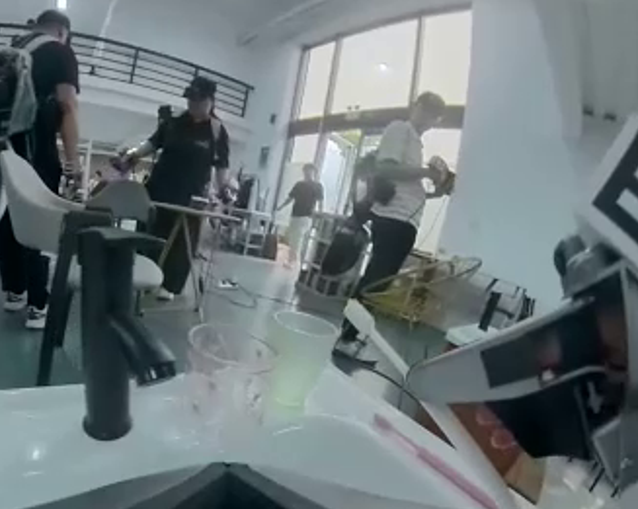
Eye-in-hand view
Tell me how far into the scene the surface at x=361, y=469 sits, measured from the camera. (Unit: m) around 0.250 meters
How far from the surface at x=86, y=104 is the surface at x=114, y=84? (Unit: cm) around 59.5 centimeters
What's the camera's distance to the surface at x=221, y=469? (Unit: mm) around 77 millimeters
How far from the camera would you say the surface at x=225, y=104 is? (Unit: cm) around 590.7 centimeters
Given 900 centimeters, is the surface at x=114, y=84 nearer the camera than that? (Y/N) Y
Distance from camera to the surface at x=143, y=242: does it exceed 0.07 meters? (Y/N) Y
